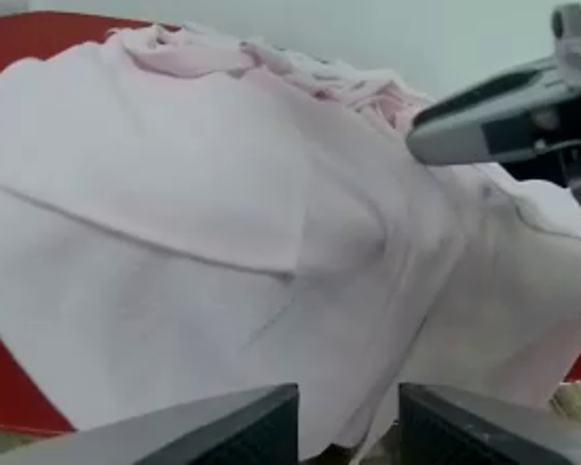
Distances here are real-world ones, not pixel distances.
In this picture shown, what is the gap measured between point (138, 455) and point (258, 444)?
0.118 feet

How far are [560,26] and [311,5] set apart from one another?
75.1 centimetres

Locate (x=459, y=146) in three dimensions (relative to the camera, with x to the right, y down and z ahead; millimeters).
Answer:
(100, -52, 170)

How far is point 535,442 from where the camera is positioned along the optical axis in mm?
54

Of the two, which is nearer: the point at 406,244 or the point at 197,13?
the point at 406,244

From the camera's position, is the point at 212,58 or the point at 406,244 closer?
the point at 406,244

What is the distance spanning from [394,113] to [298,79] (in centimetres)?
11.5

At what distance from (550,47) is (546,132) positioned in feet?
3.75

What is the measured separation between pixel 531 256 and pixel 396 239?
4.83 inches

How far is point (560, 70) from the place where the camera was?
0.12 m

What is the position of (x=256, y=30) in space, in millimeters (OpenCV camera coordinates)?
(-99, -508, 738)

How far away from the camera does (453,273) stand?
0.567 ft

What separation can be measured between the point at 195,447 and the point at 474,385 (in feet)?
0.84

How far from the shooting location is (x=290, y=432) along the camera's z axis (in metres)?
0.10

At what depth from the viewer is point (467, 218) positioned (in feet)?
0.58

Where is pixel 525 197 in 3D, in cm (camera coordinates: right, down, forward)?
(19.2, -3.0, 21.9)

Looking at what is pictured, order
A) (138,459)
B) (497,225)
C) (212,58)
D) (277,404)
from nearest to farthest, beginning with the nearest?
(138,459) < (277,404) < (497,225) < (212,58)

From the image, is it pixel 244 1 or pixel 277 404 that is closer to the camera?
pixel 277 404

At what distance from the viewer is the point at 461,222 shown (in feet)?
0.56

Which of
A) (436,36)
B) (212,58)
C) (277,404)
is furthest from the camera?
(436,36)

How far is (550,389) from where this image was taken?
25.9 cm

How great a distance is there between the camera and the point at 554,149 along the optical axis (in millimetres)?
138

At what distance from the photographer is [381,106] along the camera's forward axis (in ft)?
1.10
